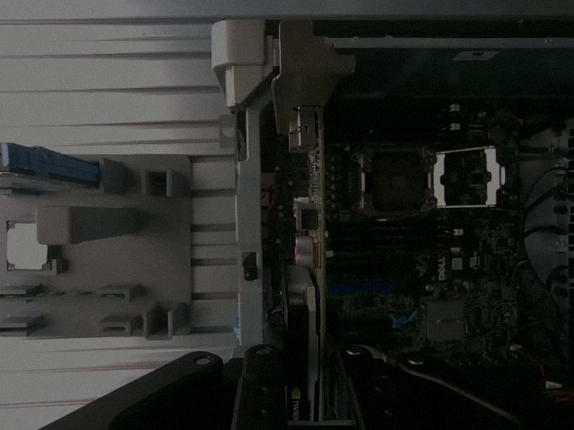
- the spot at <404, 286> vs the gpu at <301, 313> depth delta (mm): 269
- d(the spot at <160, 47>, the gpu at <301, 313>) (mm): 391
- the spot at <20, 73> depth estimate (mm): 404
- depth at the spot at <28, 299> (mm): 377
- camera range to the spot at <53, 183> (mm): 321
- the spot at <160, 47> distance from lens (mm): 405
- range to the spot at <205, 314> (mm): 414
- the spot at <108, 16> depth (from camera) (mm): 404
